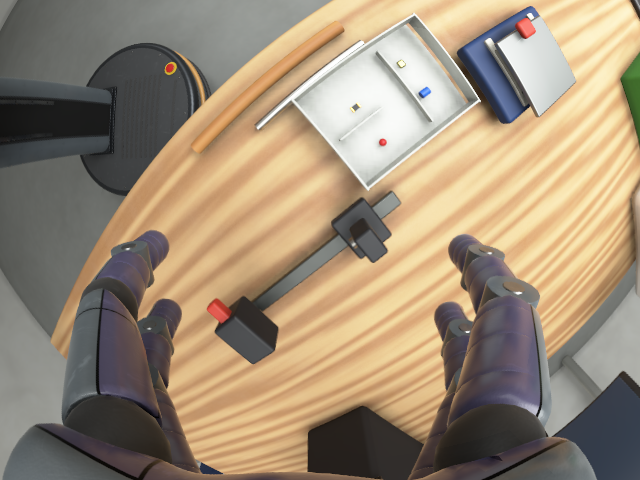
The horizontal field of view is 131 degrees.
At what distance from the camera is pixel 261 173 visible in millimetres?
404

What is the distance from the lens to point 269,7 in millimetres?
883

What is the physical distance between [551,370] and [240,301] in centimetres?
266.9

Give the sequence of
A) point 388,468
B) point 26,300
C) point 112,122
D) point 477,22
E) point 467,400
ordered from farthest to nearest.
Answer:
1. point 26,300
2. point 112,122
3. point 388,468
4. point 477,22
5. point 467,400

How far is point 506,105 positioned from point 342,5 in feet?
0.957

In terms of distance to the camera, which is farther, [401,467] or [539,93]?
[401,467]

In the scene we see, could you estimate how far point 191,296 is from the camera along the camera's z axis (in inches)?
18.47

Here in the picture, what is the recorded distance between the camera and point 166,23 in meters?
0.870

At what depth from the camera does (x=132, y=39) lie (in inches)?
34.53

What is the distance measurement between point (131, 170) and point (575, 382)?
3.254m

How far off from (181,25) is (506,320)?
143.8 centimetres

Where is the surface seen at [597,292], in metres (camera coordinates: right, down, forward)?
(0.788, 0.149, 0.507)

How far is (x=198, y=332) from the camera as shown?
0.496 metres

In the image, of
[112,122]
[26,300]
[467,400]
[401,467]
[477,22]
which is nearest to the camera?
[467,400]

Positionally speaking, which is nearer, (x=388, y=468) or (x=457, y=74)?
(x=457, y=74)

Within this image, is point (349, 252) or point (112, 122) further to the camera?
point (112, 122)

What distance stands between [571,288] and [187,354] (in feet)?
3.010

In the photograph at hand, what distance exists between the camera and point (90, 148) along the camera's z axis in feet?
2.282

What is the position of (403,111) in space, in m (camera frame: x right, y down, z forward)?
(0.123, -0.189, 0.371)

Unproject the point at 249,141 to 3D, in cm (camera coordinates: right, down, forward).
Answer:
(-10.4, -14.5, 38.7)

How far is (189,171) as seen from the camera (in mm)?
398

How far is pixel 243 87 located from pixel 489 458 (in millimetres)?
443

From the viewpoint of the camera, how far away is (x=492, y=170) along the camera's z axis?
40.5 centimetres
